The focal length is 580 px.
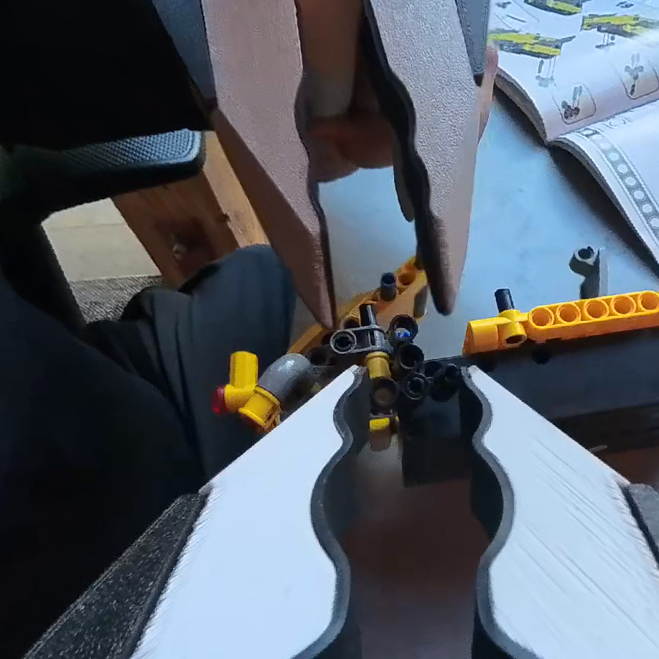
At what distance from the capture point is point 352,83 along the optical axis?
0.227 metres

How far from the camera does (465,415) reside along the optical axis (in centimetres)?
12.7

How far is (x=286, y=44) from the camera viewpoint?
0.177 metres

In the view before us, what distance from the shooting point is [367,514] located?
0.687 ft

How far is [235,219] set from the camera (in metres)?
1.177

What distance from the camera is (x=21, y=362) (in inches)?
10.66

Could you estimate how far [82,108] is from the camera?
0.360 meters

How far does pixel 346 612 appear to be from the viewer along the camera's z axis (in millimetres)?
69

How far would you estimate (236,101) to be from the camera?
0.566 ft
